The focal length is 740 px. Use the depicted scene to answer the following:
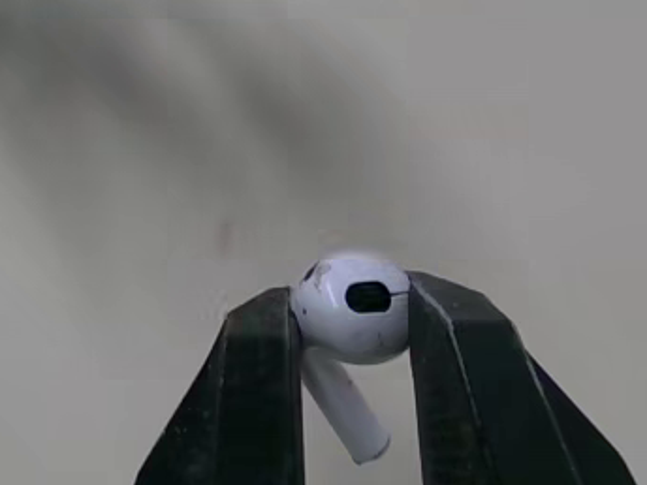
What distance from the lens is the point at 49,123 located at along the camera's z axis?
25.6 cm

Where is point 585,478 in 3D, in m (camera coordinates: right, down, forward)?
(0.023, 0.020, 0.064)

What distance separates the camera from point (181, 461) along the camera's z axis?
0.222 feet

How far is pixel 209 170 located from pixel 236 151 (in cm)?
1.2

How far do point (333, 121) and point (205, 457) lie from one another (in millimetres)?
217

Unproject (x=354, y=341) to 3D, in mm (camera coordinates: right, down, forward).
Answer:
(4, 13, 94)

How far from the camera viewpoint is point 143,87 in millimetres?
269

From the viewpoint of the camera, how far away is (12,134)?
25.1 centimetres

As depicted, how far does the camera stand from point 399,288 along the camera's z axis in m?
0.097

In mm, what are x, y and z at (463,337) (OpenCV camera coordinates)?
(15, 10, 77)

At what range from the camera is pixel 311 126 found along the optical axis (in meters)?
0.271

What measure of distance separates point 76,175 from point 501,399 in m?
0.208

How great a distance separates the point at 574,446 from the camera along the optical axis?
67 millimetres

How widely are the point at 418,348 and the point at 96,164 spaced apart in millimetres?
188

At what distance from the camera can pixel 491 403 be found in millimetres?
69

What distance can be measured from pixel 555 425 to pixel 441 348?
16 mm

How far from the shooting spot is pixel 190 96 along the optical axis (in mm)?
270

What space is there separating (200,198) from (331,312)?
16.6cm
